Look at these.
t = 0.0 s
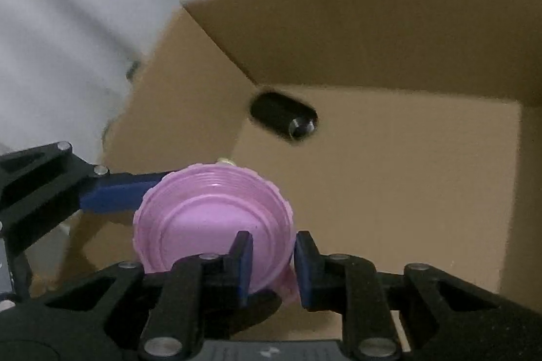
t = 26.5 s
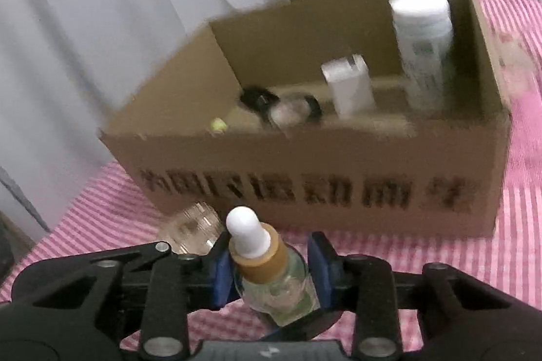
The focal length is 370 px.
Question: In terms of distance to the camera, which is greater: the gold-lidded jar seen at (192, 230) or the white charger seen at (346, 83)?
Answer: The white charger

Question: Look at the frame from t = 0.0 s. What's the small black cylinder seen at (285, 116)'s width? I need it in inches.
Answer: About 1.4 in

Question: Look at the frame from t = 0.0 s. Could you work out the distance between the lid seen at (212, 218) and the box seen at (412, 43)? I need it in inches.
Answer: About 6.6 in

